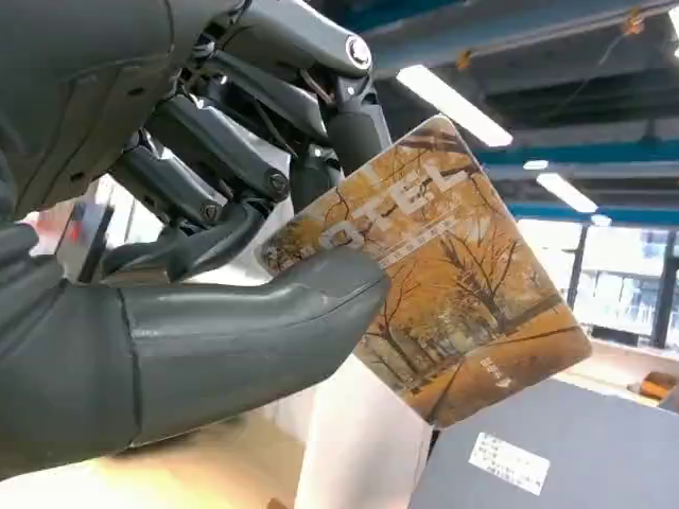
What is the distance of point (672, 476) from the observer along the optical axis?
278 mm

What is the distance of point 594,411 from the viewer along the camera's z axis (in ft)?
1.04

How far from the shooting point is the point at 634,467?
292 millimetres

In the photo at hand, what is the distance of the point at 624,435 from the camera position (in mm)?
301

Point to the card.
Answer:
[436, 270]

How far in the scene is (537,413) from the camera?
1.116 ft

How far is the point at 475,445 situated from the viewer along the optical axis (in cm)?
36.1
